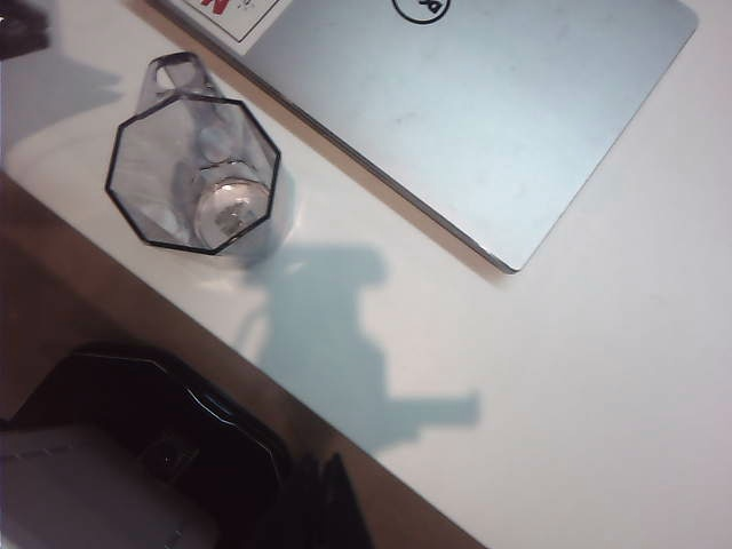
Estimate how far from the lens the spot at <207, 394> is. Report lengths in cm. 101.2 centimetres
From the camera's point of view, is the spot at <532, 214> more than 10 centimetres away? Yes
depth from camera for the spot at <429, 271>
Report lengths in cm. 34.7 centimetres
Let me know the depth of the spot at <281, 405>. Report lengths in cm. 108.5 centimetres
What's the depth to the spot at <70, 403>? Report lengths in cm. 91.0 centimetres
